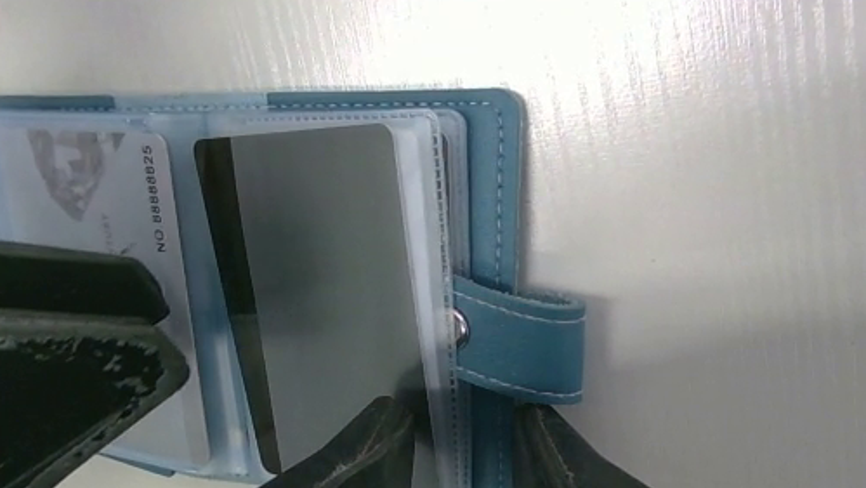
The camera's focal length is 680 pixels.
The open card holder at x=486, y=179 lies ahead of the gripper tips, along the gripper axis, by 33 mm.
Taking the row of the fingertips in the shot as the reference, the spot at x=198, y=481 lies below it.
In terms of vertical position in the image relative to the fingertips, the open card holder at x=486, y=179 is further up.
